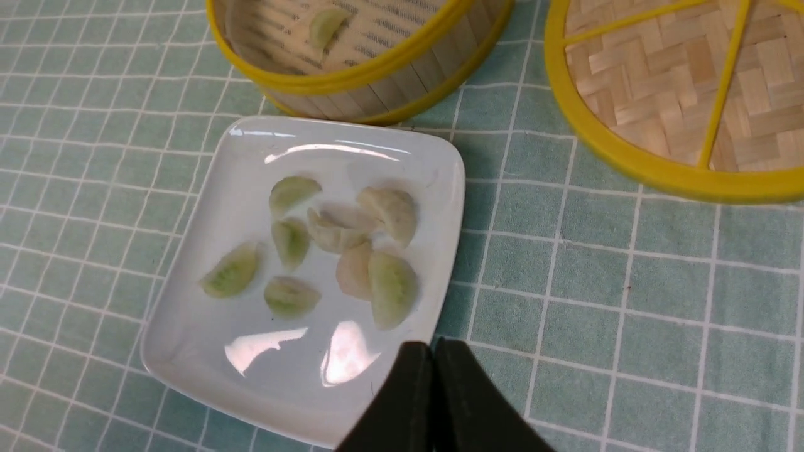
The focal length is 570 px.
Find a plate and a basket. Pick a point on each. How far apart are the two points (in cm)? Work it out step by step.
Plate: at (291, 375), depth ≈ 43.3 cm
Basket: at (378, 91), depth ≈ 43.4 cm
Offset in the image plane ≈ 22.6 cm
Depth offset = 43.4 - 43.3 = 0.1 cm
Straight-line distance = sqrt(offset in the image plane^2 + depth offset^2) = sqrt(22.6^2 + 0.1^2) = 22.6 cm
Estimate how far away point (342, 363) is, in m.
0.42
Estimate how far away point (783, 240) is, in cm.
34.0
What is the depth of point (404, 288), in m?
0.41
